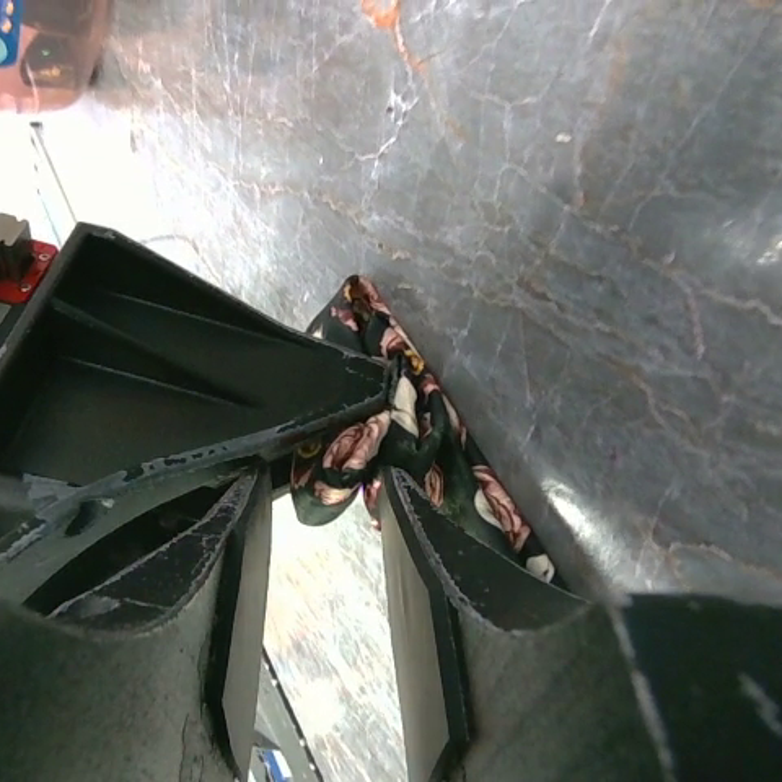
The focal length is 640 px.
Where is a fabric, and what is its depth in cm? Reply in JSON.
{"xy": [421, 435], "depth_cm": 15.2}
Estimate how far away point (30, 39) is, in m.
0.321
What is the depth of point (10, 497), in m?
0.107
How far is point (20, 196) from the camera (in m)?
0.689
